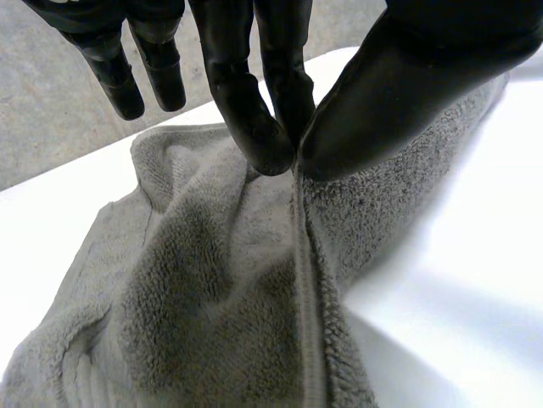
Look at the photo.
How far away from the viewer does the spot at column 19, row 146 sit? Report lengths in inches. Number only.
24.7
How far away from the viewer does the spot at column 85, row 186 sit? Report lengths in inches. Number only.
21.2
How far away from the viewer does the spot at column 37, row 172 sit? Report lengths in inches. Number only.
25.7
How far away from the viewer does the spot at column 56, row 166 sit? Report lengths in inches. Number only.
26.2
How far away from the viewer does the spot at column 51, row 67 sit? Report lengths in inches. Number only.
24.5
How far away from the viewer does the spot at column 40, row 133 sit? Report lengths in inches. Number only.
25.2
